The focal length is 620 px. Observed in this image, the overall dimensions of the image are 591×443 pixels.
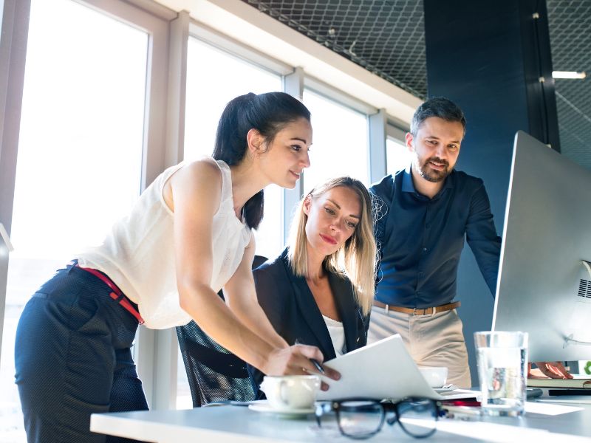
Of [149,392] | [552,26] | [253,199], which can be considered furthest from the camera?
[552,26]

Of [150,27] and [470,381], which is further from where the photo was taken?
[150,27]

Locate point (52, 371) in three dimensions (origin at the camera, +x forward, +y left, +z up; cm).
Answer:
(113, 44, -27)

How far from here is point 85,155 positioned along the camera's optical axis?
2689 millimetres

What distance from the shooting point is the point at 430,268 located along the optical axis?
217 centimetres

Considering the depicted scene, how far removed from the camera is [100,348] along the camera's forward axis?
3.90 ft

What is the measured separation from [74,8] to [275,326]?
6.27ft

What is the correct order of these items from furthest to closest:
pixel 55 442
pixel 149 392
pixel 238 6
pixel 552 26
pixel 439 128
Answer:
pixel 552 26
pixel 238 6
pixel 149 392
pixel 439 128
pixel 55 442

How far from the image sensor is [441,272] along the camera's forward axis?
2.21 m

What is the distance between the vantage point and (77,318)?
117cm

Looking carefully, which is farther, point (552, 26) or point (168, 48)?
point (552, 26)

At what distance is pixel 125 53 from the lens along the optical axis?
295 cm

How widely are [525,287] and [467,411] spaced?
347mm

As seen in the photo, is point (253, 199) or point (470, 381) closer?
point (253, 199)

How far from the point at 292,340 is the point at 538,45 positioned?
186cm

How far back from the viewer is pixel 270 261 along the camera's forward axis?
5.98ft

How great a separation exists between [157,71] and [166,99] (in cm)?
14

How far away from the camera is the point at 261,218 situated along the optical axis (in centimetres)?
161

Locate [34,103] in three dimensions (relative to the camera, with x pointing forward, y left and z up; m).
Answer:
(2.51, 1.06, 0.48)

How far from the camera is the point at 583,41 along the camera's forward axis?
13.5ft

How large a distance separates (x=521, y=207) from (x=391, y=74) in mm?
3425

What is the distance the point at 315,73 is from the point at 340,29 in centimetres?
31

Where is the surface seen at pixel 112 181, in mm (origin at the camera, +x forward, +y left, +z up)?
(2793, 824, 182)
